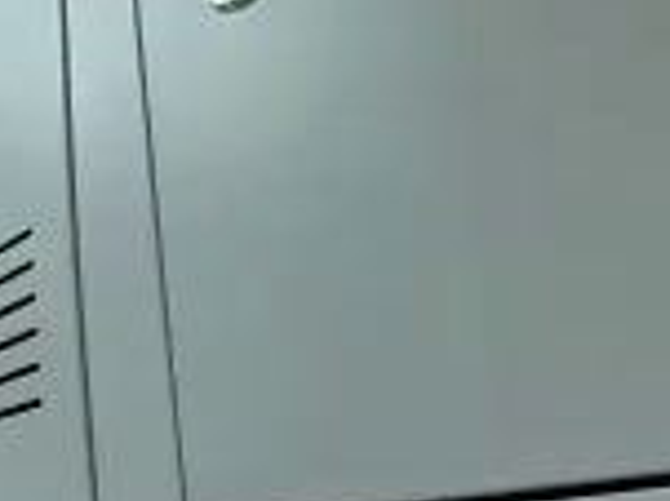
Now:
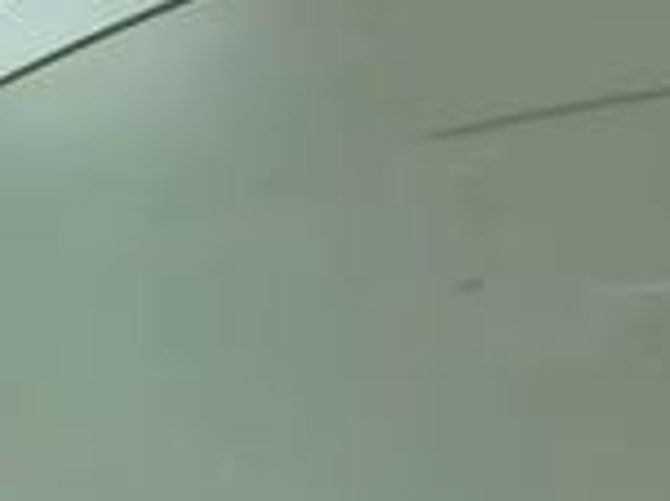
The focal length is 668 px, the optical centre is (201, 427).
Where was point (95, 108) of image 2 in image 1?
out of view
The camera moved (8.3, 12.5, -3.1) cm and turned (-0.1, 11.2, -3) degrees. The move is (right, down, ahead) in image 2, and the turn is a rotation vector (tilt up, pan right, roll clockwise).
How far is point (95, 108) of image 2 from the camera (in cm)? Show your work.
In image 1: out of view, so can't triangulate
Estimated depth ≈ 13.0 cm
